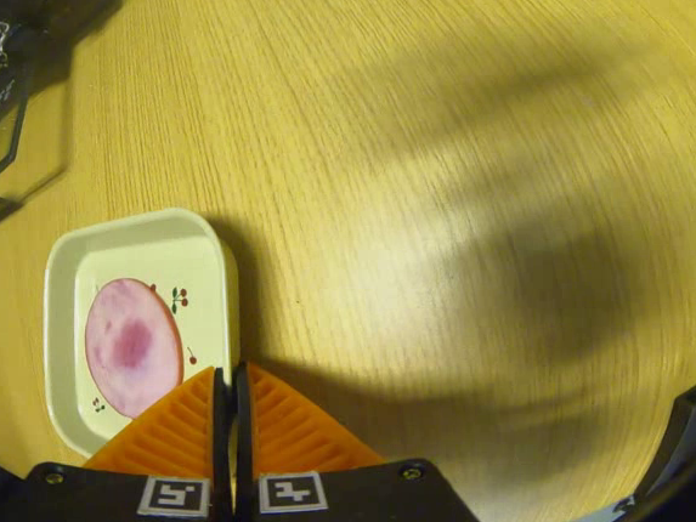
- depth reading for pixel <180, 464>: 8.2 centimeters
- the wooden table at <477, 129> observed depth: 13.3 centimeters
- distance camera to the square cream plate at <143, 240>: 16.7 centimeters
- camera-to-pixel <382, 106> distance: 14.5 centimeters
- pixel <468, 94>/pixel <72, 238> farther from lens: pixel <72, 238>
